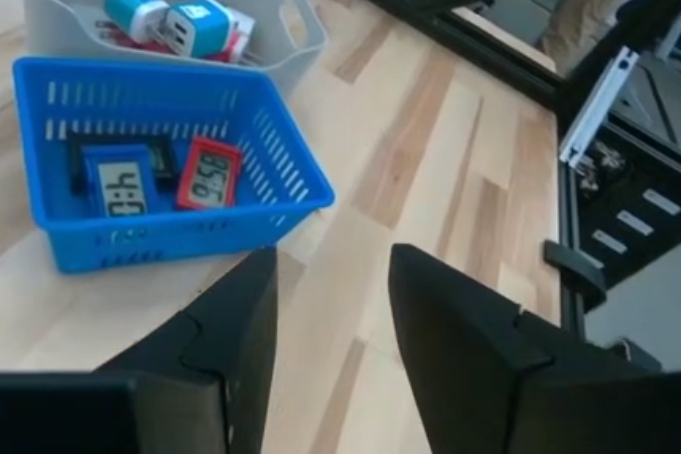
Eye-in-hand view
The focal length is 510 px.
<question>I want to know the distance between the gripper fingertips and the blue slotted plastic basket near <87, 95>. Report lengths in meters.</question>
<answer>0.23 meters</answer>
